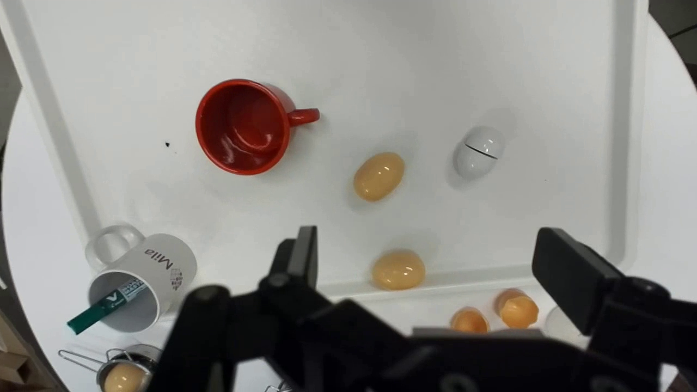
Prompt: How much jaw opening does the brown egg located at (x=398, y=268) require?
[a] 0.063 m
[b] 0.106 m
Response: [a]

